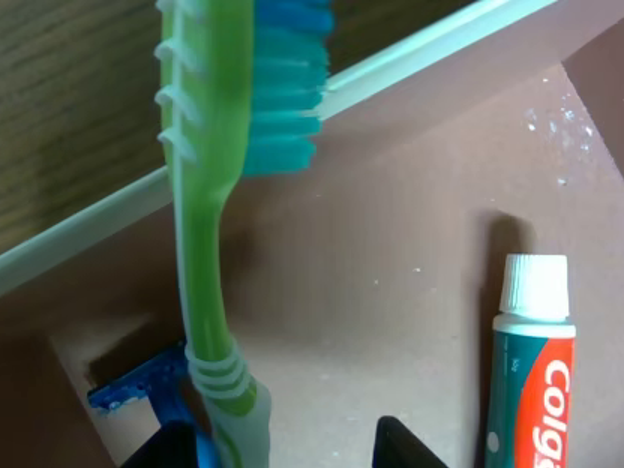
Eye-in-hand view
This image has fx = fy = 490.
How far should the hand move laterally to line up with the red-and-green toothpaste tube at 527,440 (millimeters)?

71 millimeters right.

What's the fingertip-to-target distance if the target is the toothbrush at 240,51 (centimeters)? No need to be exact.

7 centimeters.

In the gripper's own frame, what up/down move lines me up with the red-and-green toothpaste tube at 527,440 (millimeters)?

28 millimeters down.

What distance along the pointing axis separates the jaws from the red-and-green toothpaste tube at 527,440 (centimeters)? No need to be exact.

3 centimeters.

